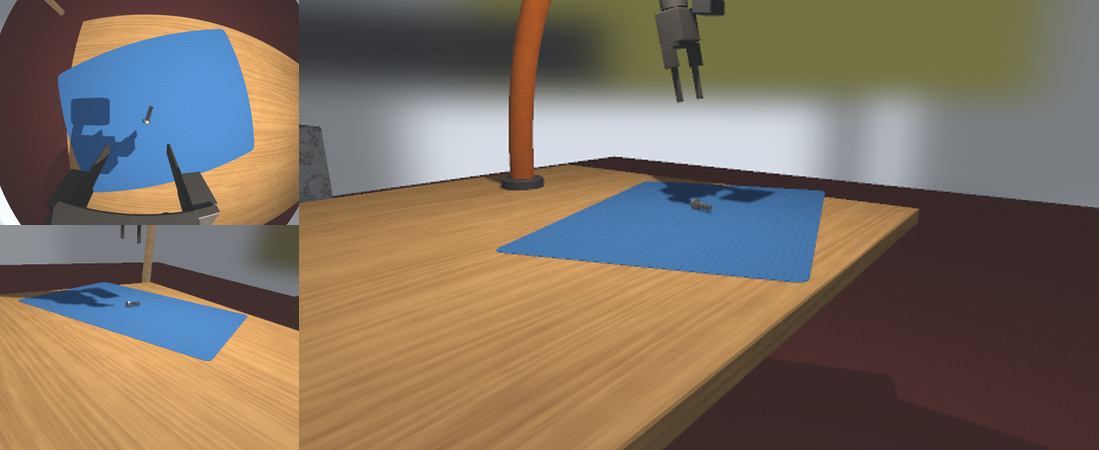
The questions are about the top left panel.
The bolt located at x=148, y=116 is how far from the camera?

31.1 cm

Tell me how far into the scene the spot at pixel x=35, y=139 sits, measured from the camera.

110.1 cm

Range to the spot at pixel x=222, y=68?

31.0 cm

Please report the distance between the lens and the spot at pixel x=135, y=129.

32.8 cm

Report the depth value at the spot at pixel x=120, y=35.

32.2 cm

